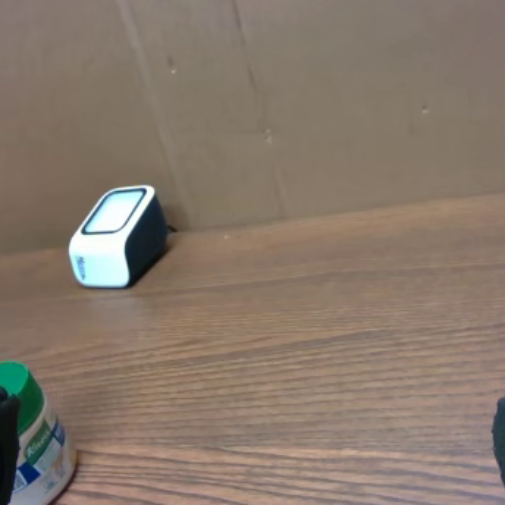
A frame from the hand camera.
Test item: indicate whether the green lid is located left or right of the gripper.

left

How far is it, along the gripper's heading, from the fingertips to the green lid?

approx. 0.175 meters

